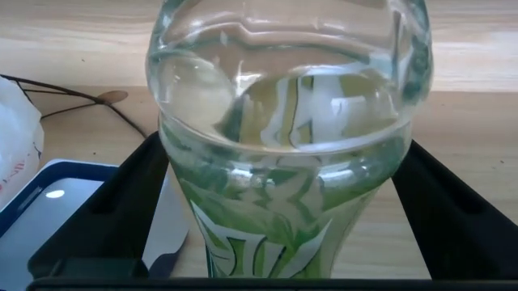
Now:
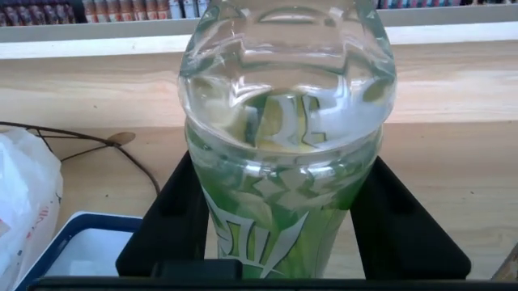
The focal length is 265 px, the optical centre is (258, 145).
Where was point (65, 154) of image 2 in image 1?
[51, 110]
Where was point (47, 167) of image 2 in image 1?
[24, 116]
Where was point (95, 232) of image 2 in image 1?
[75, 181]
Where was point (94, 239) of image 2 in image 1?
[72, 188]
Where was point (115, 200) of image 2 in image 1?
[104, 157]
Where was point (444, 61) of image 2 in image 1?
[476, 20]
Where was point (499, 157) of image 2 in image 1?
out of view
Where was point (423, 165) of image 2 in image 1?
[445, 133]
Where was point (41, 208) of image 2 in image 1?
[16, 161]
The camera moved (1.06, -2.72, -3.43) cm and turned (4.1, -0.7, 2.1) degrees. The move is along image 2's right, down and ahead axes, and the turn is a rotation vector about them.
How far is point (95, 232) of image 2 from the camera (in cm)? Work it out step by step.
In image 1: (75, 181)
Lens distortion: small
Corrected for the turn = (75, 181) rotated by (-4.1, 0.7, -2.1) degrees = (79, 207)
Disparity in y = 207 − 232 = -25 px
Pixels from centre = 207 − 145 = 62 px
Depth = (focal length × move down − pixels from centre × move ahead) ÷ disparity = (265 × (-2.72) − 62 × (-3.43)) ÷ (-25) = (-720.8 − (-212.66)) ÷ (-25) = -508.14 ÷ (-25) = 20.3 cm
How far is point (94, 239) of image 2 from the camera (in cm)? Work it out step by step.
In image 1: (72, 188)
Lens distortion: small
Corrected for the turn = (72, 188) rotated by (-4.1, 0.7, -2.1) degrees = (76, 214)
Disparity in y = 214 − 239 = -25 px
Pixels from centre = 214 − 145 = 69 px
Depth = (focal length × move down − pixels from centre × move ahead) ÷ disparity = (265 × (-2.72) − 69 × (-3.43)) ÷ (-25) = (-720.8 − (-236.67)) ÷ (-25) = -484.13 ÷ (-25) = 19.4 cm
